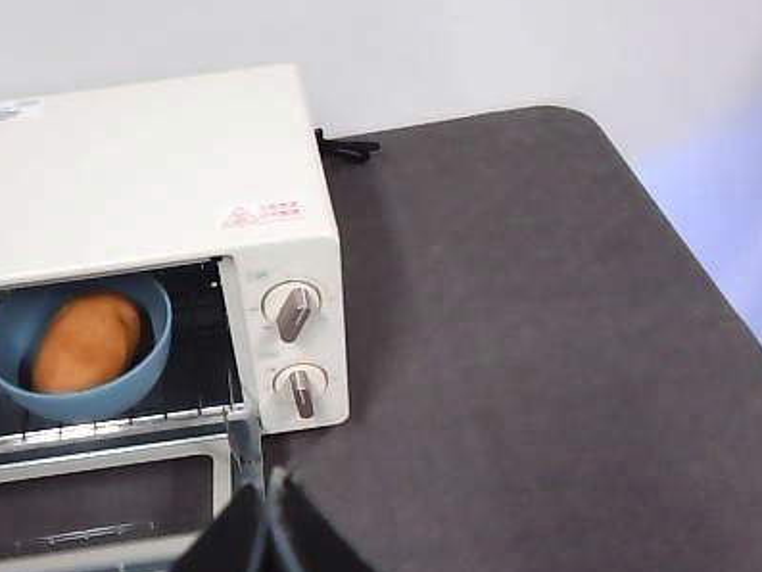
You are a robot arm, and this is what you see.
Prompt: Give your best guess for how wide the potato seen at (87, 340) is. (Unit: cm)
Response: Approximately 6.6 centimetres

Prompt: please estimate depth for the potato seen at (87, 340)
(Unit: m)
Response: Approximately 0.562 metres

